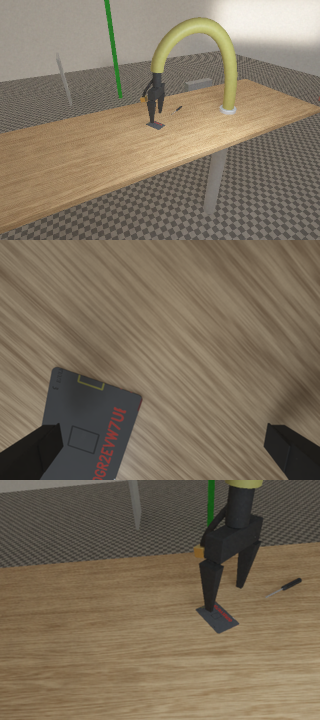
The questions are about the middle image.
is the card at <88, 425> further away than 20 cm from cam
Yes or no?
no
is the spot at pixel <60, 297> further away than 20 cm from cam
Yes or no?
no
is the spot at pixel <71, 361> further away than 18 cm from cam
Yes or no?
no
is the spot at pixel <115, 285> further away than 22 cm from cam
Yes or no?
no
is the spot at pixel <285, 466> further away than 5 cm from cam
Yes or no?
yes
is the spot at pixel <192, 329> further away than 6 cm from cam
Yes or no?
yes
